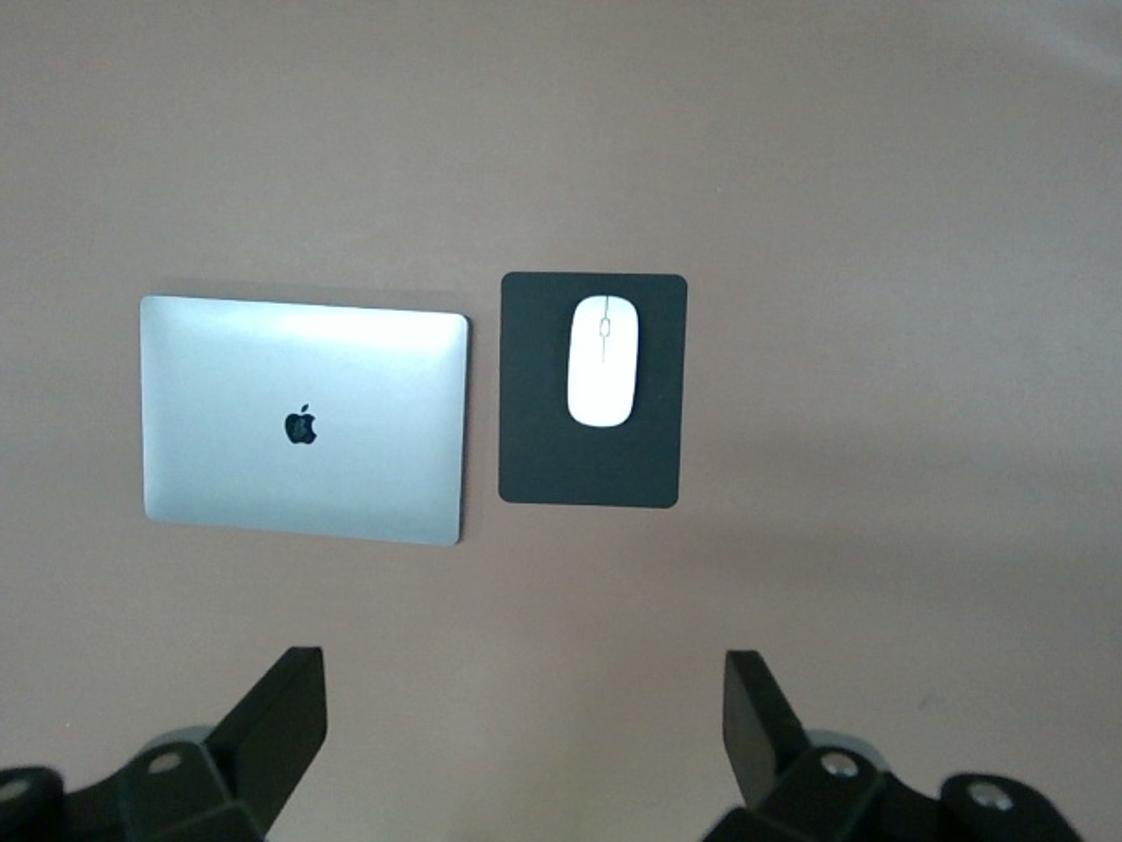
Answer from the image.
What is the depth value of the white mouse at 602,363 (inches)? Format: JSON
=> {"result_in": 23.6}
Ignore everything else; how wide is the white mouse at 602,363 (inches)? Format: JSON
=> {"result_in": 2.4}
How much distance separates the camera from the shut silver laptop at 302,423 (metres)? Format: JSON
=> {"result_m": 0.627}
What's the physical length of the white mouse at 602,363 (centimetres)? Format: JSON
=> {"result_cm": 11.4}
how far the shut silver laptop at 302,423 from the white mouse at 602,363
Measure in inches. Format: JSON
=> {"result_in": 11.1}
